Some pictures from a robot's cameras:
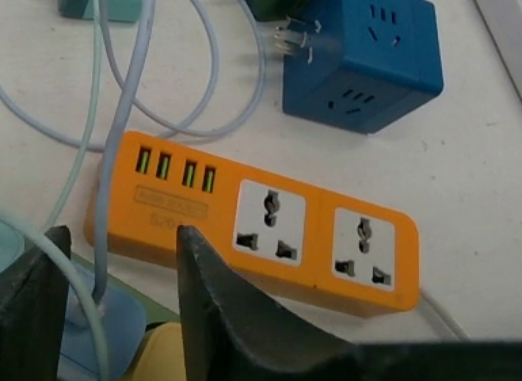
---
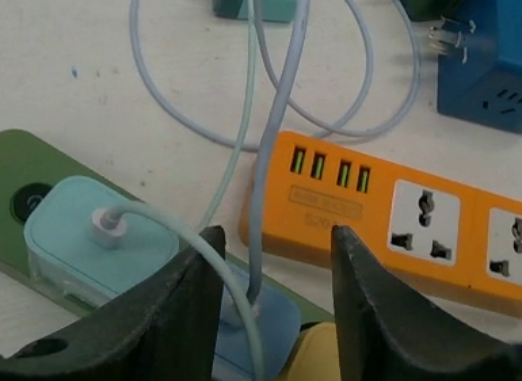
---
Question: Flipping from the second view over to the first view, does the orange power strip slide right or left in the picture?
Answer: Left

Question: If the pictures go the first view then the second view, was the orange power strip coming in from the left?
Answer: Yes

